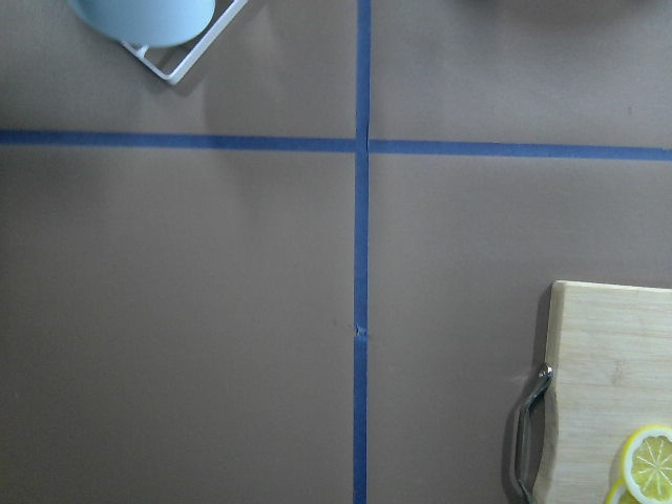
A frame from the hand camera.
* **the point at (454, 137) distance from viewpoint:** 359mm
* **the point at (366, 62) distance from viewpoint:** 351mm
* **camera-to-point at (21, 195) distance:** 331mm
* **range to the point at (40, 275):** 334mm
